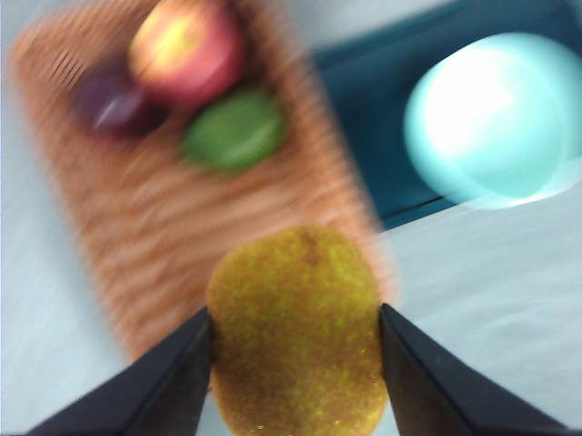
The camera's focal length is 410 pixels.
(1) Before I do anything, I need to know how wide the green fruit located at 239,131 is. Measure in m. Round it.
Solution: 0.05 m
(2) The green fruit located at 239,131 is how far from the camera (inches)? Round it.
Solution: 12 in
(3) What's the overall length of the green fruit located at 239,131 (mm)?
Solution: 81 mm
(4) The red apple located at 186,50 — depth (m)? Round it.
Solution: 0.29 m
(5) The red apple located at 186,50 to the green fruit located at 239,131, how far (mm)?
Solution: 64 mm
